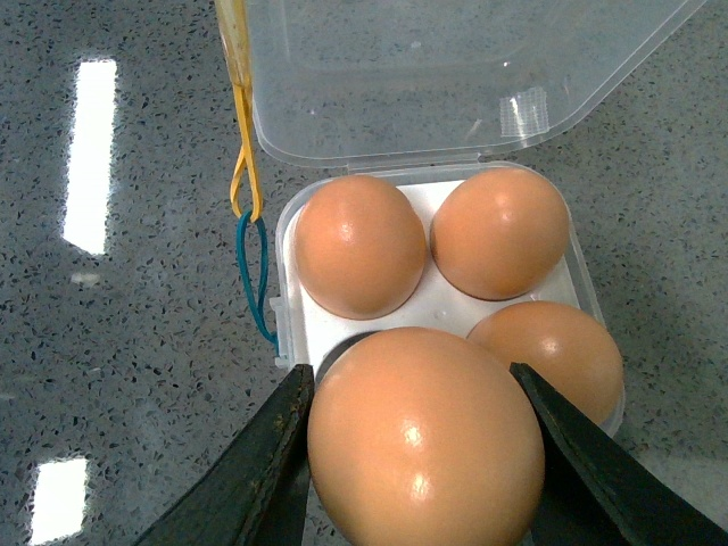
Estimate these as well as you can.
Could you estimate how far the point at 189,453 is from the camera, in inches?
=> 6.0 inches
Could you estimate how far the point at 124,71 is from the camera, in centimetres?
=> 20.2 centimetres
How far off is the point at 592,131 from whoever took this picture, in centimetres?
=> 21.8 centimetres
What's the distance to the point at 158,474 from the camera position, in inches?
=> 5.9 inches
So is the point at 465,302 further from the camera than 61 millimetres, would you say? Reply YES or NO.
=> YES
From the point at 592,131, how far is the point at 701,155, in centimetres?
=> 5.5 centimetres
